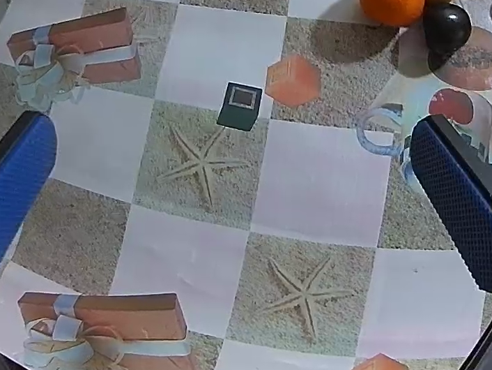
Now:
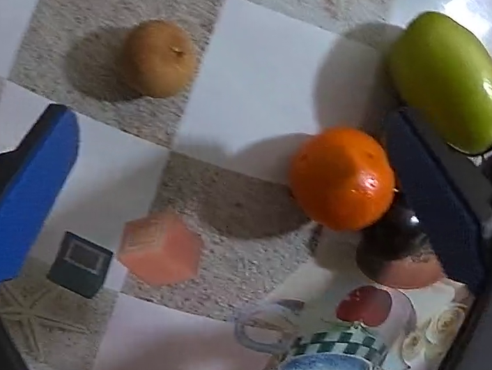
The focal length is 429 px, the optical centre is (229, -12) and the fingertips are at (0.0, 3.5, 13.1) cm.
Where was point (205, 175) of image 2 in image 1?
[312, 27]
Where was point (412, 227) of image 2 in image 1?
[453, 23]
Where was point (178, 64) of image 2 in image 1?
out of view
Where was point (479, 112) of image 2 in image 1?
out of view
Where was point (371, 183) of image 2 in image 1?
out of view
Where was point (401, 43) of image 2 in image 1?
out of view
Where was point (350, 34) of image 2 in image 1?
out of view
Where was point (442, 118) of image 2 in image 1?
out of view
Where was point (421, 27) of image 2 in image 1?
out of view
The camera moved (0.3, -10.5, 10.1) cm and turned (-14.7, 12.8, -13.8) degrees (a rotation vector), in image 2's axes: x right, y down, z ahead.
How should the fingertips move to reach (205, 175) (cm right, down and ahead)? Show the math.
Match in image 1: (312, 27)
Lens distortion: large, but it mostly cancels out here
With the camera's turn undone = (312, 27) rotated by (14.7, -12.8, 13.8) degrees = (217, -76)
Parallax in y = -76 - 175 = -251 px
Pixels from centre = -76 - (-12) = -64 px
Depth = (focal length · move down - pixels from centre · move ahead) / parallax = (429 · (-10.5) - (-64) · 10.1) / (-251) = (-4504.5 - (-646.4)) / (-251) = -3858.1 / (-251) = 15.4 cm
Right of the camera ≈ -0.9 cm
Down from the camera ≈ 7.1 cm
From the fingertips = (right, down, depth) - fingertips = (-0.9, 7.1, 15.4) - (0.0, 3.5, 13.1) = (-0.9, 3.6, 2.3) cm
Between the fingers? no
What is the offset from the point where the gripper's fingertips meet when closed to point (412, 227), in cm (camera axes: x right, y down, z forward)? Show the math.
Match in image 1: (453, 23)
Lens distortion: too large to triangulate
Estimated depth ≈ 12.9 cm
Right of the camera ≈ 6.7 cm
Down from the camera ≈ 8.7 cm
From the fingertips = (right, down, depth) - fingertips = (6.7, 8.7, 12.9) - (0.0, 3.5, 13.1) = (6.7, 5.2, -0.2) cm
Between the fingers? no
